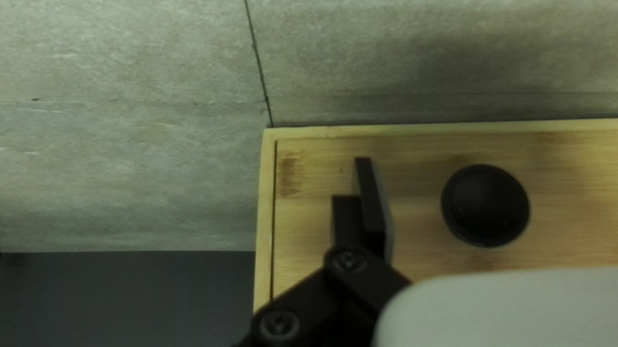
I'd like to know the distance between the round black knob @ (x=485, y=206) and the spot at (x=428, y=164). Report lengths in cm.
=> Roughly 3.0 centimetres.
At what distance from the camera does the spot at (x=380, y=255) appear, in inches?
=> Roughly 4.5 inches.
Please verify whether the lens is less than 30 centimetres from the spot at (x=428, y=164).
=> Yes.
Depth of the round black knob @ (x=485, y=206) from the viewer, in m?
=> Roughly 0.173 metres.
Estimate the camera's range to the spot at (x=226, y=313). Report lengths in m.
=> Roughly 0.485 metres.
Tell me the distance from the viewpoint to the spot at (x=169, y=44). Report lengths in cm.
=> Roughly 15.8 centimetres.
